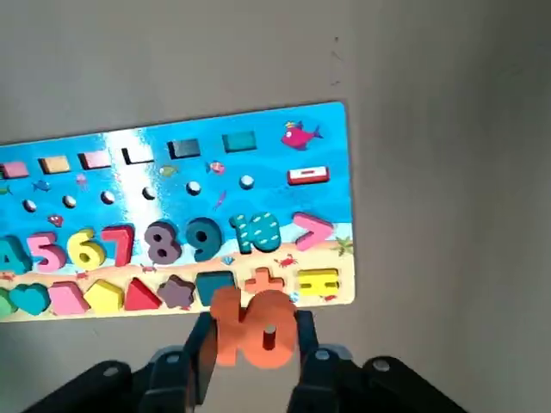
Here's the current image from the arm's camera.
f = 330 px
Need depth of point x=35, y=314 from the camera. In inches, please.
From the lens, point x=35, y=314 is about 13.1 inches away.

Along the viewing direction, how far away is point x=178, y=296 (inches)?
In camera coordinates, point x=178, y=296 has a depth of 12.2 inches.

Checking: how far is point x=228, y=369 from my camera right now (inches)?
The estimated depth of point x=228, y=369 from the camera is 14.0 inches.

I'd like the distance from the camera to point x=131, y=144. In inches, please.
Looking through the camera, point x=131, y=144 is about 10.3 inches away.

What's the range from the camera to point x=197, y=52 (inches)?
The camera's distance to point x=197, y=52 comes out to 9.3 inches.

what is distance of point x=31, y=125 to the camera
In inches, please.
The distance between the lens and point x=31, y=125 is 10.5 inches.

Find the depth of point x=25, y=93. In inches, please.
In this image, the depth of point x=25, y=93 is roughly 10.2 inches.

